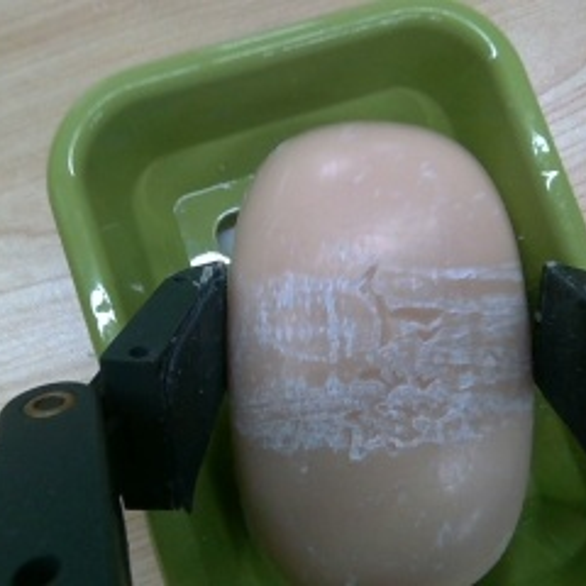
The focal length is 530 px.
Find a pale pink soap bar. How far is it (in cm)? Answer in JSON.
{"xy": [382, 350], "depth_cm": 7.8}
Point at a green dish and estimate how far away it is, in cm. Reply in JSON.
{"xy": [169, 133], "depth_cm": 10.6}
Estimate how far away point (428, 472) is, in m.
0.077
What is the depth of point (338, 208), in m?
0.083
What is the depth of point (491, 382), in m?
0.082
